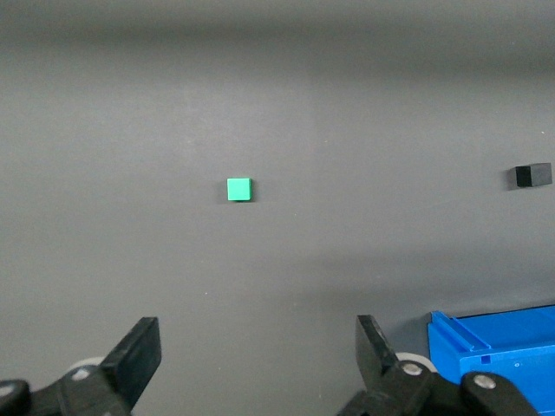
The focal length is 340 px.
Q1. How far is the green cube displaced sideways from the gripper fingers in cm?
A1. left 5.9

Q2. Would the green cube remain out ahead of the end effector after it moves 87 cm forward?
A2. Nope.

